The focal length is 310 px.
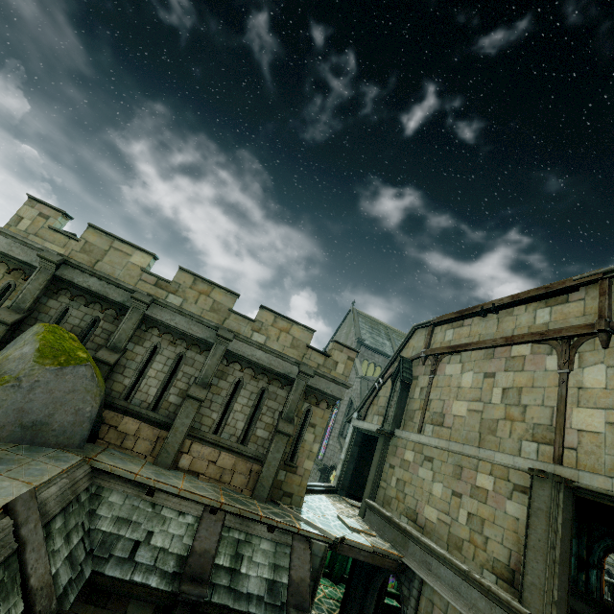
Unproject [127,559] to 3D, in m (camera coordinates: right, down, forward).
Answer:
(-4.42, 6.21, 7.55)

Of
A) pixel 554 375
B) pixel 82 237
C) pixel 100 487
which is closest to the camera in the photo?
pixel 100 487

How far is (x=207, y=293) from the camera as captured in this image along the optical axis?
40.0 ft

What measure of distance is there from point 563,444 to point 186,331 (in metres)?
12.3

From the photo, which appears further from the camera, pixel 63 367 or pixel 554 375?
pixel 554 375

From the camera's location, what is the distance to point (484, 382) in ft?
38.6

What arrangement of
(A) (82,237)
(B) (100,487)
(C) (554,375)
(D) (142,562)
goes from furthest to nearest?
(A) (82,237) → (C) (554,375) → (B) (100,487) → (D) (142,562)

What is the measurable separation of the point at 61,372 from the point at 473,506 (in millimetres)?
12876

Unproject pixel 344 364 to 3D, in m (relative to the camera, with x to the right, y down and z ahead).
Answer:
(1.64, 2.47, 13.30)

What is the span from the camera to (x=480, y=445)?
1076 cm

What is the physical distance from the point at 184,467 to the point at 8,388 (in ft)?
17.8

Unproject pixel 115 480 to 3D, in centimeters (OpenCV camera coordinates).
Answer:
(-539, 488, 865)

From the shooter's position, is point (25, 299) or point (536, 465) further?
point (25, 299)

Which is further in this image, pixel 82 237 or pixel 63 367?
pixel 82 237

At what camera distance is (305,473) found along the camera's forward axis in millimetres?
11945

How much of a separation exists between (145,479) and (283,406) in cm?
515

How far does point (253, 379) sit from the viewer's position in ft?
39.8

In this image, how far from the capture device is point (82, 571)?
6.75 metres

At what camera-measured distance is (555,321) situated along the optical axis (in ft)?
33.6

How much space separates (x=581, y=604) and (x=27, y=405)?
20.9 meters

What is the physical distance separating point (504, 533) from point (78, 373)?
12.8 metres

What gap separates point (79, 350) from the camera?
367 inches

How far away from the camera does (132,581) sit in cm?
728
